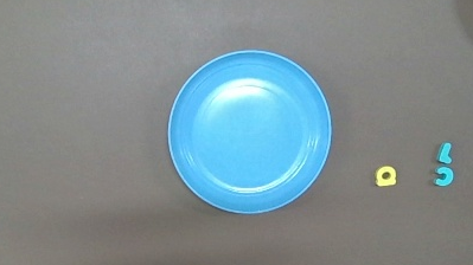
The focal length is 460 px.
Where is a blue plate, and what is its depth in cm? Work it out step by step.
Position in the image: (249, 118)
Edge pixels: (168, 131), (331, 131)
Span in pixels = 331 - 168 = 163 px
Actual span ≈ 19.7 cm
Distance from the camera = focal length · actual span / span in pixels = 460 · 19.7 / 163 = 55.6 cm
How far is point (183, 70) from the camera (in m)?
0.563
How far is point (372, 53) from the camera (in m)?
0.565
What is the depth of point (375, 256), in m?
0.606
